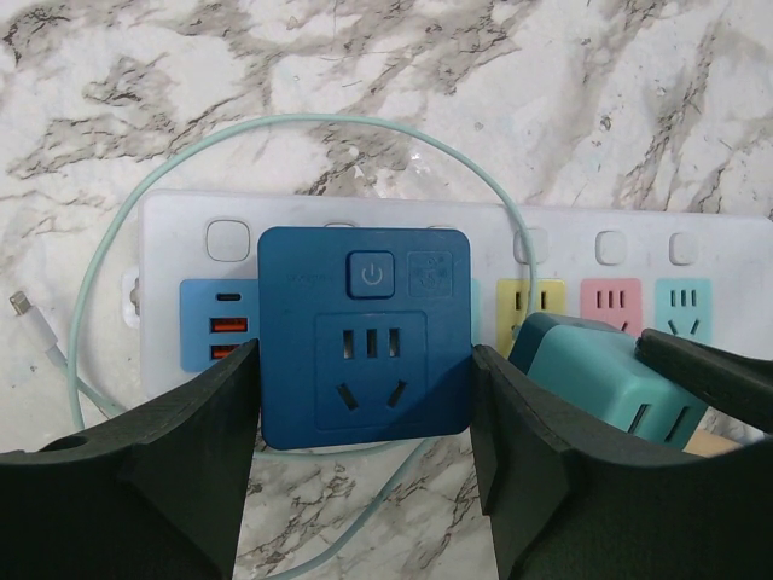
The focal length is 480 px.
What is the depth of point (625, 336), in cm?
15.3
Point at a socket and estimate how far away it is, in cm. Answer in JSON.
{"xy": [610, 301], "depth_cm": 21.8}
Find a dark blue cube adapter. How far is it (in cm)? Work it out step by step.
Pixel: (366, 349)
Edge pixels: (364, 228), (364, 441)
Apparent size = 441 - 228 = 213 px
Real size ≈ 5.7 cm
Distance from the camera = focal length · real size / apparent size = 480 · 5.7 / 213 = 12.8 cm
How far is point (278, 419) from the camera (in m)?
0.123
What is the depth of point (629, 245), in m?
0.221
